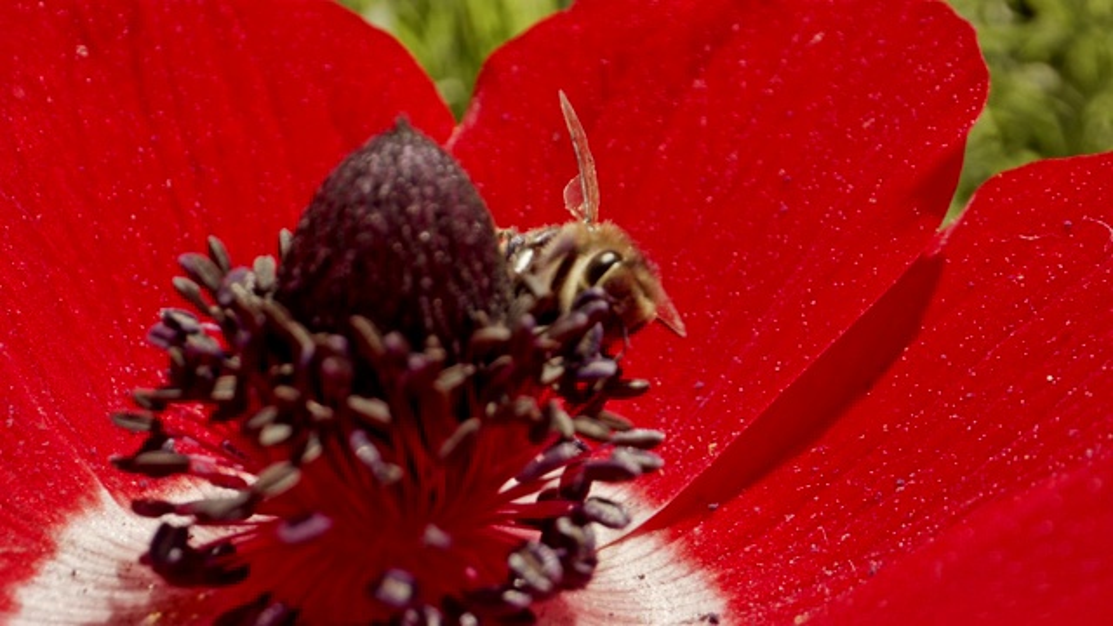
### Kindly provide the distance between the honeybee near <588, 254> and the dark textured flower disc near <397, 246>.
0.5 inches

### Report the longest visible dimension of the honeybee.
0.5 inches

